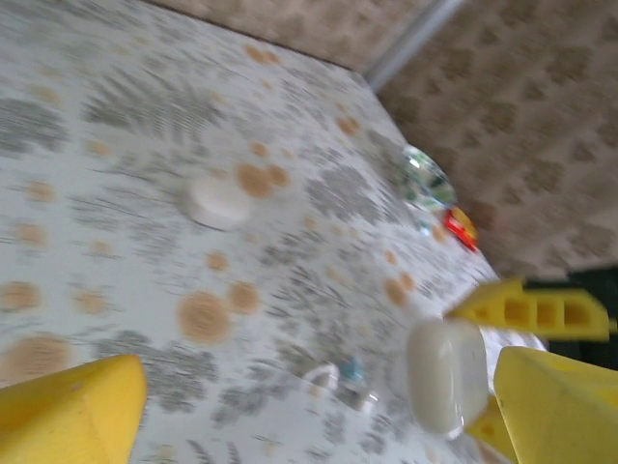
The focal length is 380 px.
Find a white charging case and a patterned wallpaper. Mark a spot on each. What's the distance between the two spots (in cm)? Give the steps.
White charging case: pixel (447, 362), depth ≈ 14.1 cm
Patterned wallpaper: pixel (349, 33), depth ≈ 72.7 cm
Gap across the image ≈ 43.6 cm
Depth gap = 72.7 − 14.1 = 58.6 cm
Straight-line distance = √(gap across the image² + depth gap²) = √(43.6² + 58.6²) = 73.0 cm
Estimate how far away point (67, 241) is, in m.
0.252
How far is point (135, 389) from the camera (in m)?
0.091
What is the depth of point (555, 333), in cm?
16.6
